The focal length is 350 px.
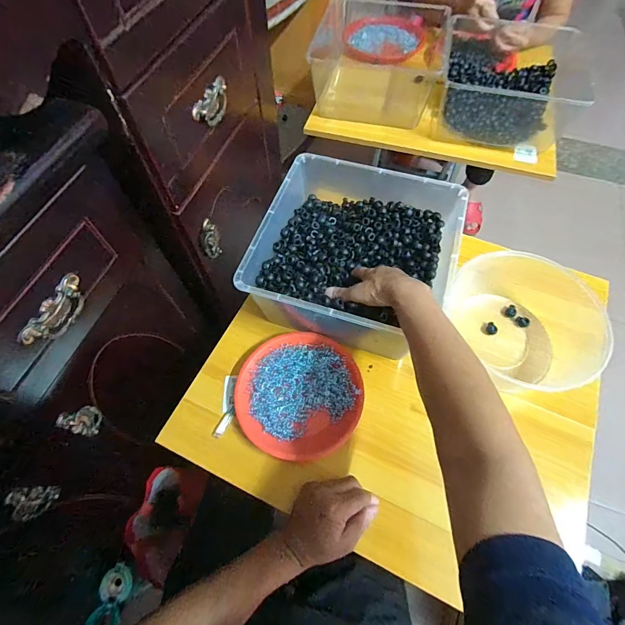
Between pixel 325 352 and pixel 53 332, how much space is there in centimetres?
36.4

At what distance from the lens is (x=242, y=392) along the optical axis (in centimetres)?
55.0

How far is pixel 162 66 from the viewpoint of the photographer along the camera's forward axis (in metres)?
0.41

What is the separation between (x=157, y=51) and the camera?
0.40 meters

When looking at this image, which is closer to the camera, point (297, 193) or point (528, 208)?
point (297, 193)

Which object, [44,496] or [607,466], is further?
[607,466]

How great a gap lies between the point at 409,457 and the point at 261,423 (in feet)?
0.75

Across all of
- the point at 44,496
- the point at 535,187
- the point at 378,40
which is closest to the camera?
the point at 44,496

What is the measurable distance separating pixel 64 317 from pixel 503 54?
1.25 meters

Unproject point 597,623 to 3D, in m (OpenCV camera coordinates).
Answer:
(0.168, 0.184, 0.207)

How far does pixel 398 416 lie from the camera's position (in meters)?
0.56

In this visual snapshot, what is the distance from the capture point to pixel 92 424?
53.5 cm

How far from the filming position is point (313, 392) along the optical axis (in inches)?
21.78

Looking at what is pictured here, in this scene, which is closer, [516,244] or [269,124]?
[269,124]

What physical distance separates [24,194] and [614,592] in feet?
3.64

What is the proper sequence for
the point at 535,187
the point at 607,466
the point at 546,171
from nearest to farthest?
the point at 546,171 < the point at 607,466 < the point at 535,187

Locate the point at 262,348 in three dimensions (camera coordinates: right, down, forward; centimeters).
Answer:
(-8.3, 6.0, 57.9)

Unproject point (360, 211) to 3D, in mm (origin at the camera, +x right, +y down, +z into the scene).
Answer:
(90, -187, 653)

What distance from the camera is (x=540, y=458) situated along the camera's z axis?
0.57 meters

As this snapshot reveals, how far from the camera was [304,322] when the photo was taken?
1.986 feet

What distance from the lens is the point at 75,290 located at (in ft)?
1.35

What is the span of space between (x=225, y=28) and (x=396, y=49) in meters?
0.80

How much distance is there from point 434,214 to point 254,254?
13.10 inches
